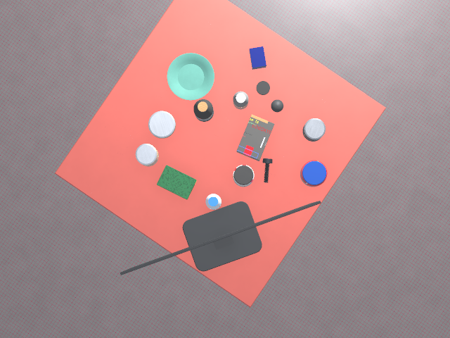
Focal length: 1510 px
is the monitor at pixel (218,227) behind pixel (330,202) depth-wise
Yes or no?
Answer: No.
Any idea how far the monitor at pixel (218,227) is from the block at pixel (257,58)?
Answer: 1.8 ft.
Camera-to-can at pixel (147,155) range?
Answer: 15.3 ft.
